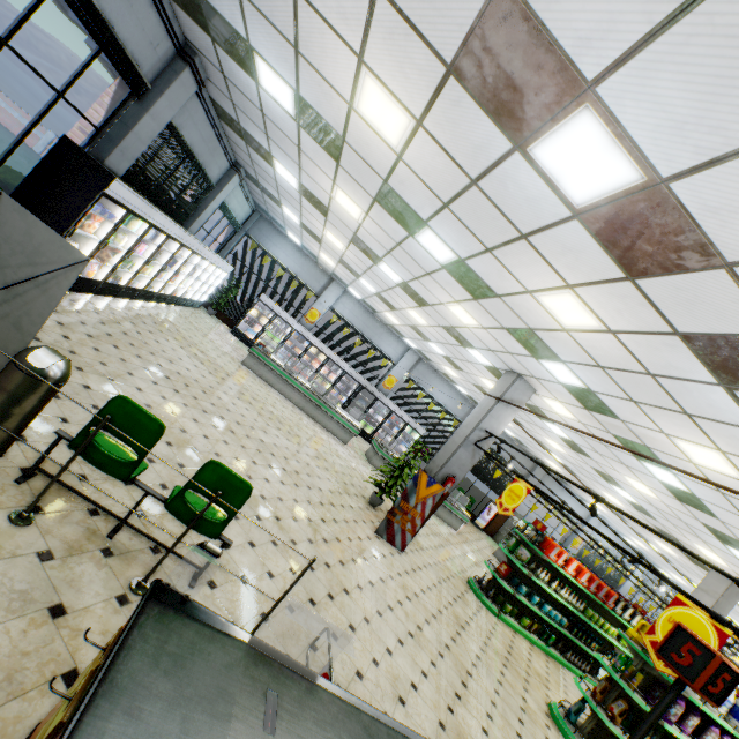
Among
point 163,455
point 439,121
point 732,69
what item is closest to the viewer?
point 732,69

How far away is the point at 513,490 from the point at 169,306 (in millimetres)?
11519

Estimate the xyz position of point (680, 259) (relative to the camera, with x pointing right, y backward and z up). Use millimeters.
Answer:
(2699, -3205, 957)

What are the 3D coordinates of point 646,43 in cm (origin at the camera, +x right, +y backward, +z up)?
(161, -215, 190)

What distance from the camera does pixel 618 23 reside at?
85.4 inches

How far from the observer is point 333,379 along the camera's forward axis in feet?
57.7

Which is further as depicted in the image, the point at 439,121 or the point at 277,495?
the point at 277,495

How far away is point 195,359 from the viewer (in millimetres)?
9289

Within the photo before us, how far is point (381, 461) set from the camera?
1410cm

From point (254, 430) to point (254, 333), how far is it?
31.3 ft

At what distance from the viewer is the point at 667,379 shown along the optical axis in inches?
192

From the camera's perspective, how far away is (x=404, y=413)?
60.0 ft

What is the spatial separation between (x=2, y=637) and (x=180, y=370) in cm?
628

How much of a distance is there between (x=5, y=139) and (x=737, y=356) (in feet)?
91.6

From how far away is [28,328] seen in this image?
3410 millimetres

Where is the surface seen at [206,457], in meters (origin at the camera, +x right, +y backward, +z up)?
(-2.43, -5.49, -1.31)

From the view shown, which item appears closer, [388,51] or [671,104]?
[671,104]

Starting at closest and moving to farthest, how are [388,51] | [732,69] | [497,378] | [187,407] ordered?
[732,69], [388,51], [187,407], [497,378]

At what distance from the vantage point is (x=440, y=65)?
129 inches

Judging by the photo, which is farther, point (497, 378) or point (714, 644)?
point (497, 378)

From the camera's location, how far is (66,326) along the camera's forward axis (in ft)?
19.2

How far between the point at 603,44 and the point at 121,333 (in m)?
8.14

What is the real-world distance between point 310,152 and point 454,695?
8.98 metres
